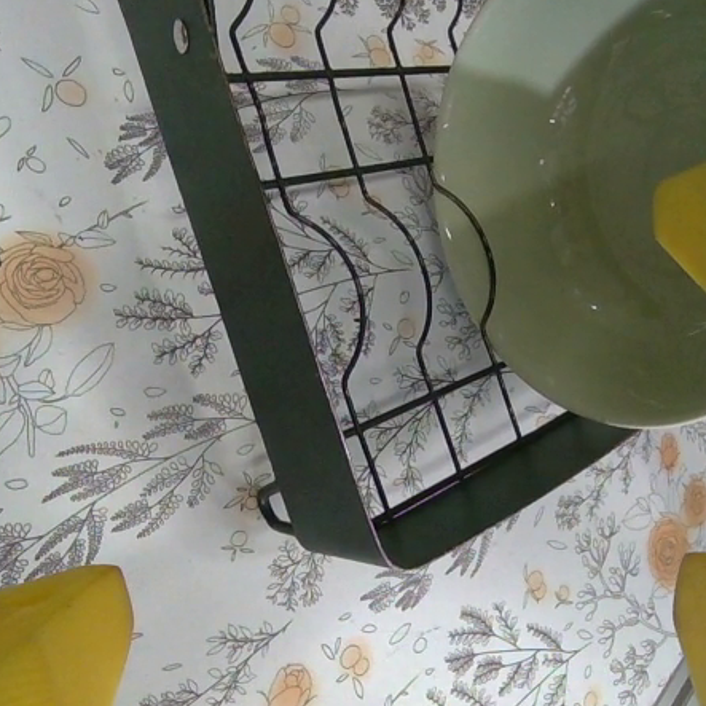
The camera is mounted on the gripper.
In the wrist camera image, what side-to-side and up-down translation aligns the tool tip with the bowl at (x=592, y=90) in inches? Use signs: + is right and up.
[2.8, 2.5]
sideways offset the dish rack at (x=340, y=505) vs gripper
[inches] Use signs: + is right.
-0.6
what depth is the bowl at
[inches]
8.8
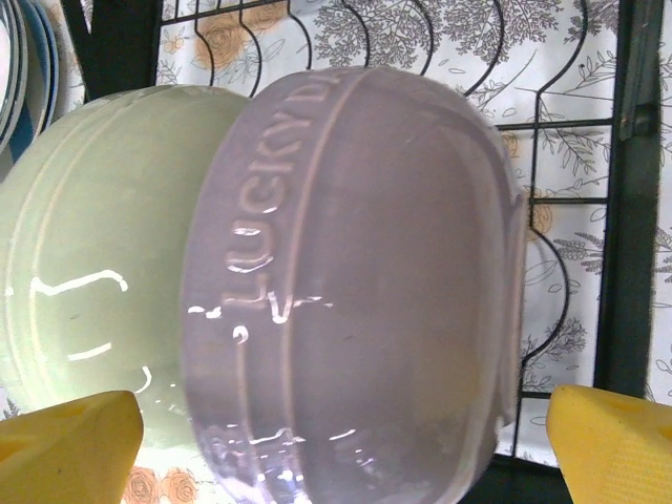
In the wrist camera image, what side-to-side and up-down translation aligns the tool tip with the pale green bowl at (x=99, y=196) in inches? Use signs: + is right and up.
[-2.5, 1.6]
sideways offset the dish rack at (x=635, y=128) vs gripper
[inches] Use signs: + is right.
5.7
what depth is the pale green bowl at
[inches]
4.2
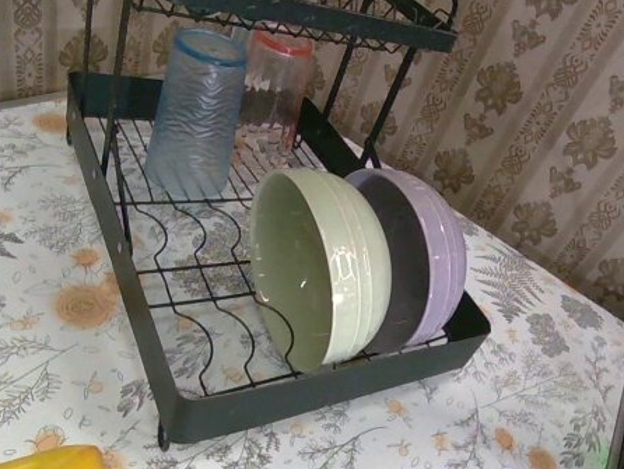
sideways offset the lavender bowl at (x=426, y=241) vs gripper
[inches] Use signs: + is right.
1.6
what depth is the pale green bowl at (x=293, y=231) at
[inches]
17.9
